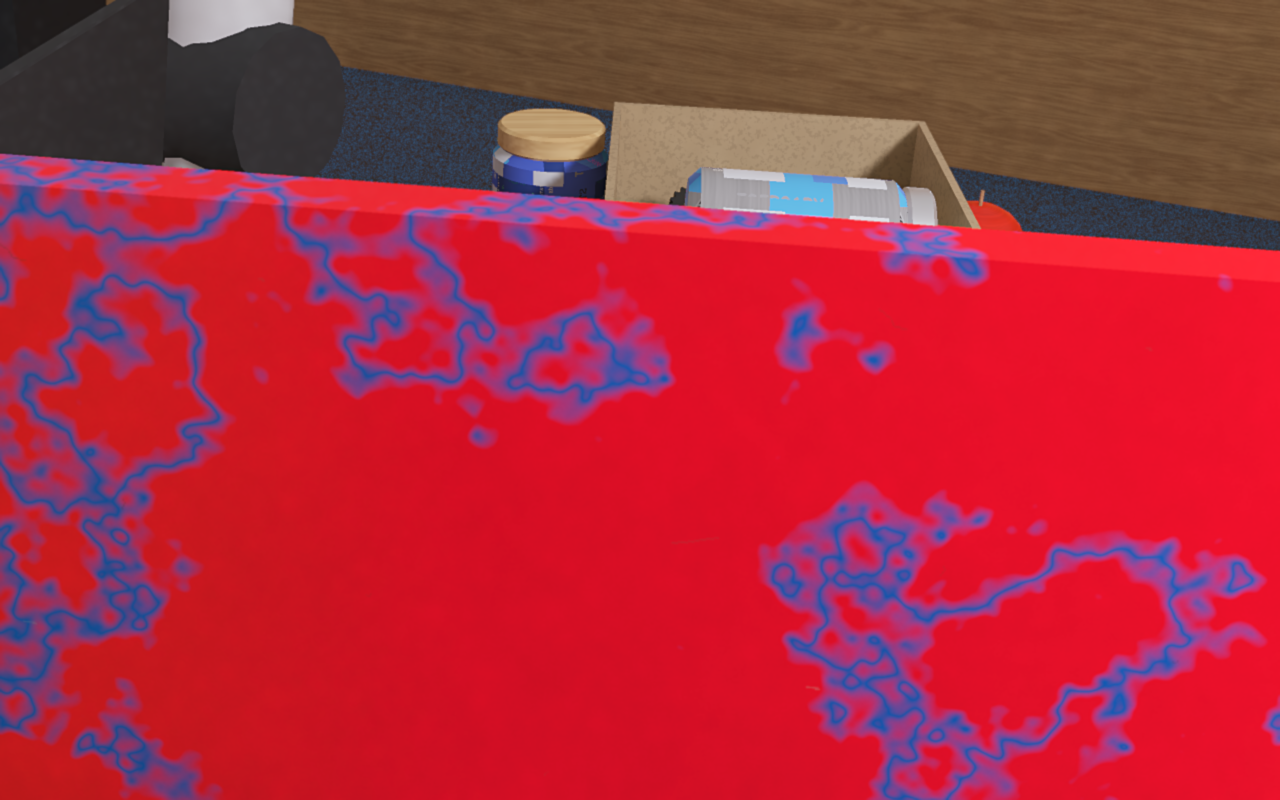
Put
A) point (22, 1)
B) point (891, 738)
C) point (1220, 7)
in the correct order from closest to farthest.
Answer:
1. point (891, 738)
2. point (22, 1)
3. point (1220, 7)

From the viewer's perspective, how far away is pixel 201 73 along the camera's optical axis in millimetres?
926

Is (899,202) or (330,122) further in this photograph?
(330,122)

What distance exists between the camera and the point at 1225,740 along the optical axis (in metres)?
0.397

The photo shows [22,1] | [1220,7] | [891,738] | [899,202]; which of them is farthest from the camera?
[1220,7]

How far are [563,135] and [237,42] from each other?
199 mm

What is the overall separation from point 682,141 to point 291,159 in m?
0.248

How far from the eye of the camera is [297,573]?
0.391m

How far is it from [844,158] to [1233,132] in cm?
268.8

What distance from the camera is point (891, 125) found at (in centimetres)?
101.1

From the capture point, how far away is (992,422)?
0.362 meters

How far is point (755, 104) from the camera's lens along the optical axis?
3773mm

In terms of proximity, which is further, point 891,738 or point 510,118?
point 510,118

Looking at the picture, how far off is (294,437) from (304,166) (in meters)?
0.641

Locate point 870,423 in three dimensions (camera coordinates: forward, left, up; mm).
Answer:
(364, -53, -5)

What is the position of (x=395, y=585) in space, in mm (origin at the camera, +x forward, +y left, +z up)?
(391, 61, -46)

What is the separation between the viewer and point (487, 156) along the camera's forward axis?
3.523 metres

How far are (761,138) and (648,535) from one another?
0.671 meters

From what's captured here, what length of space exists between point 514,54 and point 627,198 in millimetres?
3017

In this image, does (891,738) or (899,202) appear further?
(899,202)

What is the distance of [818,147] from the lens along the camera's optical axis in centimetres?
101.8

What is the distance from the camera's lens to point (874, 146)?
101.7 cm

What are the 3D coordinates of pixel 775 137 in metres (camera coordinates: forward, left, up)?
(1.016, -0.087, 0.169)
